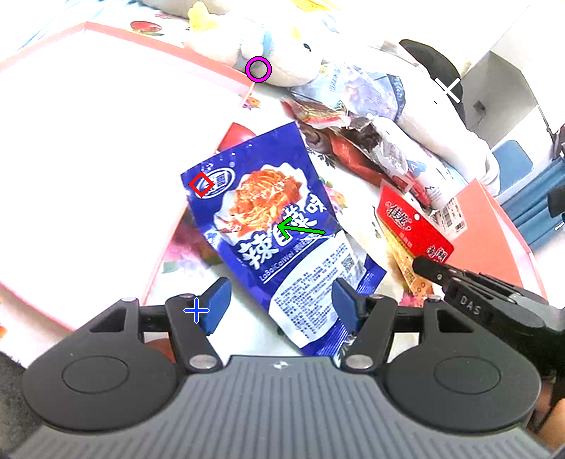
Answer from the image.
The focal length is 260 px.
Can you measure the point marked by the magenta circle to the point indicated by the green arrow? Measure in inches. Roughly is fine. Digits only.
11
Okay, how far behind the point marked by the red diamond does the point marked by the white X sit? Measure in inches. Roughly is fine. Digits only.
32
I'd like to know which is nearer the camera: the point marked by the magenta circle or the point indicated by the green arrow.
point indicated by the green arrow
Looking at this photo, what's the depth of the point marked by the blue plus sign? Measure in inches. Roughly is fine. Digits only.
4
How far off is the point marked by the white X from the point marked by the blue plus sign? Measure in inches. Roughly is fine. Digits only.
55
